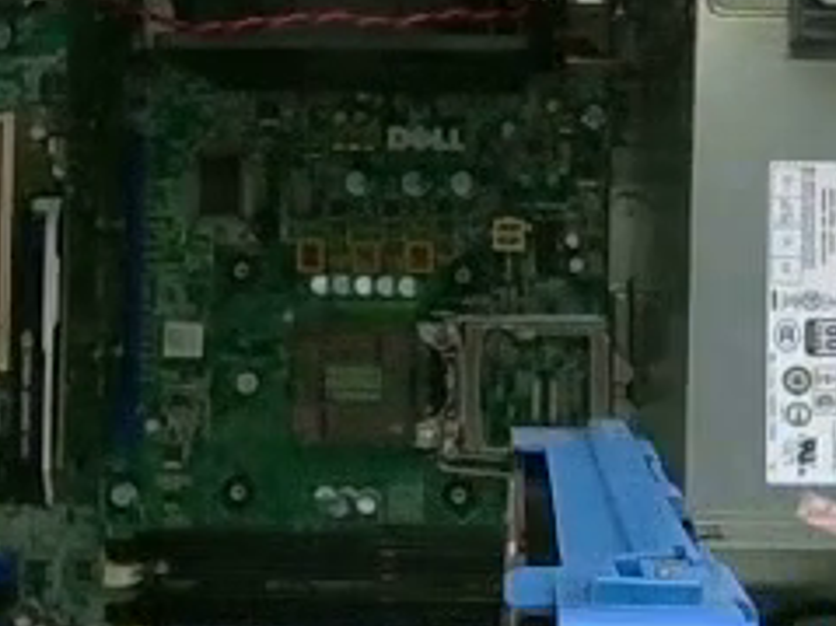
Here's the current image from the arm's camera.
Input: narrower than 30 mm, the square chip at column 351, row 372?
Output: No.
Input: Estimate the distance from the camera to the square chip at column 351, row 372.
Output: 472 mm.
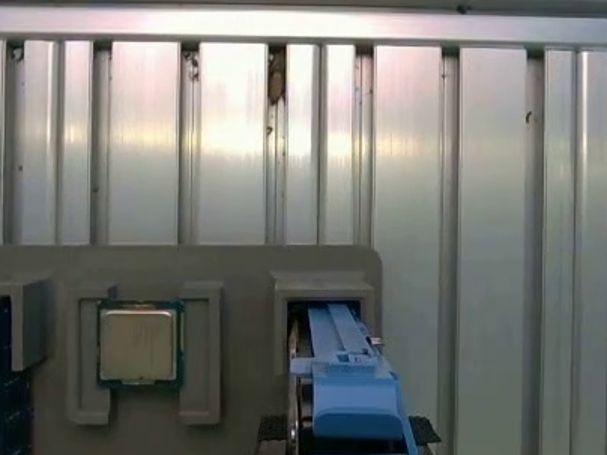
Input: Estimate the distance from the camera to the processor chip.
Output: 250 mm.
